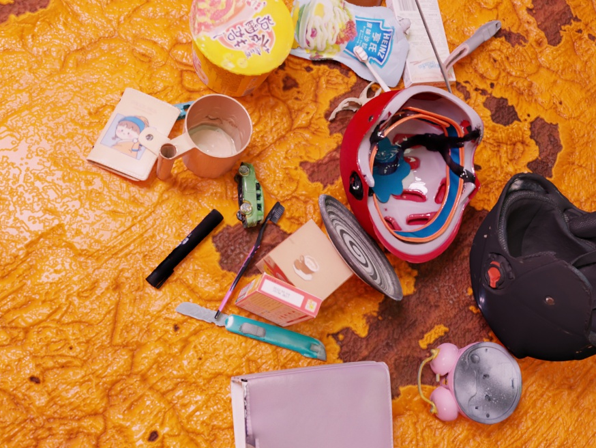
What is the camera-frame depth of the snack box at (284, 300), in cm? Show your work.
Edges: (245, 286), (314, 317)
Physical size across the line of sight ≈ 9.6 cm
Size in the image = √((314 − 245)² + (317 − 286)²) = 76 px
Focal length ≈ 630 px
Depth = focal length × physical size ÷ size in the image = 630 × 9.6 ÷ 76 = 79.6 cm
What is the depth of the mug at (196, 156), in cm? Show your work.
Edges: (226, 95), (164, 179)
Physical size across the line of sight ≈ 13.6 cm
Size in the image = √((226 − 164)² + (179 − 95)²) = 104 px
Depth = focal length × physical size ÷ size in the image = 630 × 13.6 ÷ 104 = 82.4 cm
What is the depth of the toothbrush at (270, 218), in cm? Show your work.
Edges: (282, 205), (214, 315)
Physical size across the line of sight ≈ 17.7 cm
Size in the image = √((282 − 214)² + (315 − 205)²) = 129 px
Depth = focal length × physical size ÷ size in the image = 630 × 17.7 ÷ 129 = 86.4 cm
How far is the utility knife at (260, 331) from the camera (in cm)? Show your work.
Edges: (178, 304), (326, 354)
Physical size across the line of sight ≈ 21.1 cm
Size in the image = √((326 − 178)² + (354 − 304)²) = 156 px
Depth = focal length × physical size ÷ size in the image = 630 × 21.1 ÷ 156 = 85.2 cm
